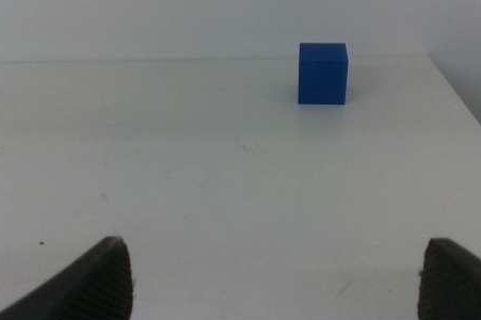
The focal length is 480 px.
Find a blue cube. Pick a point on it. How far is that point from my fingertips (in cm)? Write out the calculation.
Where the fingertips would meet: at (274, 273), depth: about 11.9 cm
Blue cube: at (323, 59), depth: about 48.9 cm
Ahead = object depth - fingertip depth = 48.9 - 11.9 = 37.0 cm
Right of the fingertips: about 7.3 cm
Down from the fingertips: about -11.7 cm
Straight-line distance = sqrt(ahead^2 + right^2 + down^2) = sqrt(37.0^2 + 7.3^2 + (-11.7)^2) = 39.5 cm
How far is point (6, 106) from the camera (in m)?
0.539
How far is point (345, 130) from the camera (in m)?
0.470
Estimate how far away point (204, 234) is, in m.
0.346
